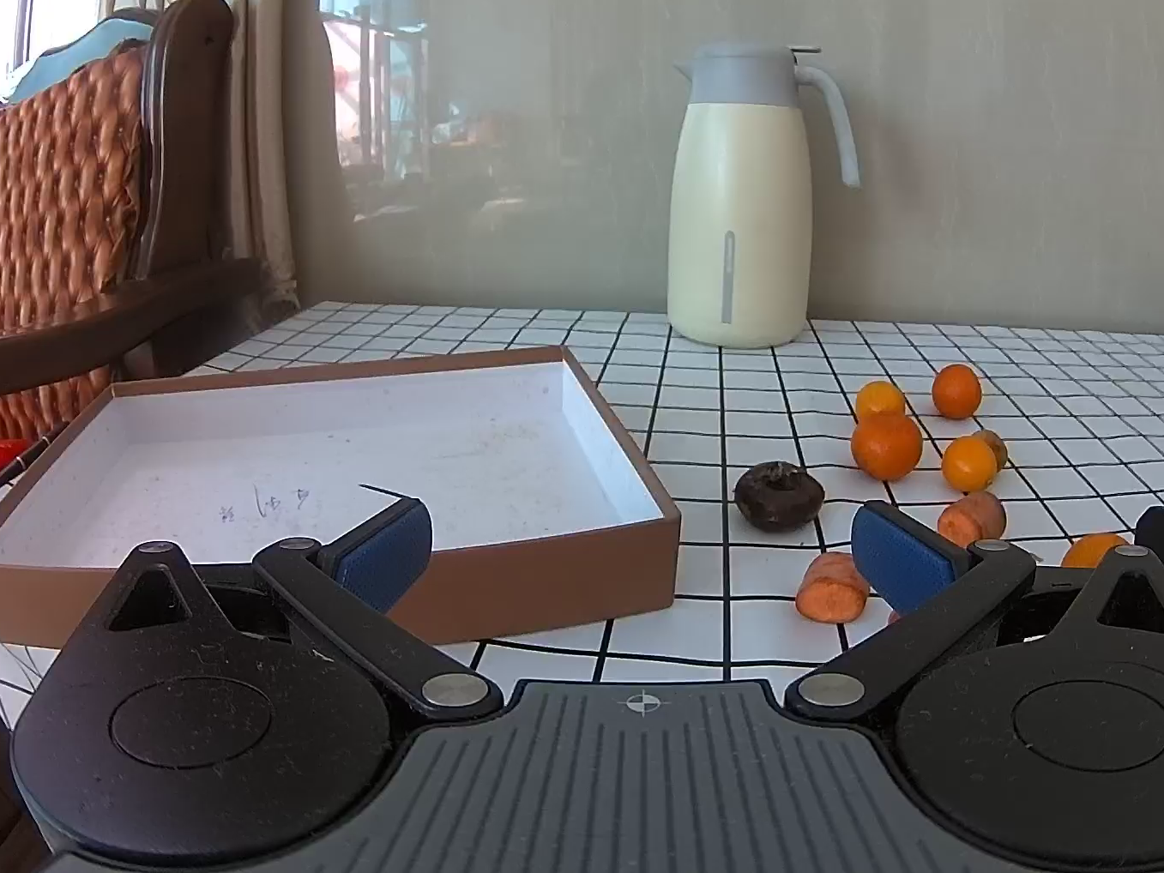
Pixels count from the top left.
Relative to the brown-sided box at <269, 437>, where is the dark wrinkled fruit at <774, 495> along the camera's left/right, up/down and forward/back axes?
A. left: 0.304 m; down: 0.012 m; back: 0.067 m
B. right: 0.304 m; down: 0.012 m; back: 0.067 m
Answer: B
Does the dark wrinkled fruit at <774, 495> span less than 0.021 m in width?
A. No
B. Yes
Answer: A
